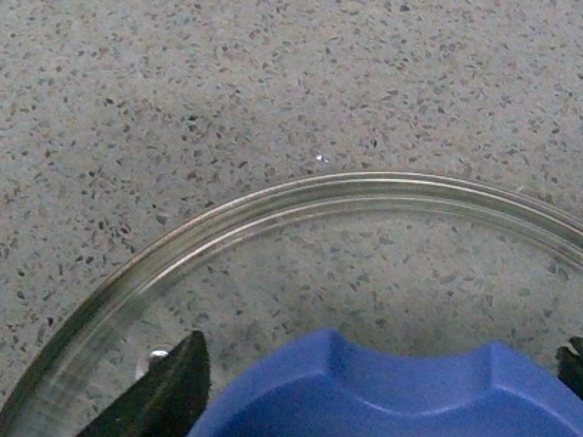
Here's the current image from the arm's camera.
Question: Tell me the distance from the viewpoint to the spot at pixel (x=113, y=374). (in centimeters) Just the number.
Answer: 12.9

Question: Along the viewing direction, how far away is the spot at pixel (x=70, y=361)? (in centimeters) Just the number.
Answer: 13.0

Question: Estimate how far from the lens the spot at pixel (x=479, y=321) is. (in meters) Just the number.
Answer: 0.129

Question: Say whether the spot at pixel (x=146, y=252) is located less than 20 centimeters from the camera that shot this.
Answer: yep

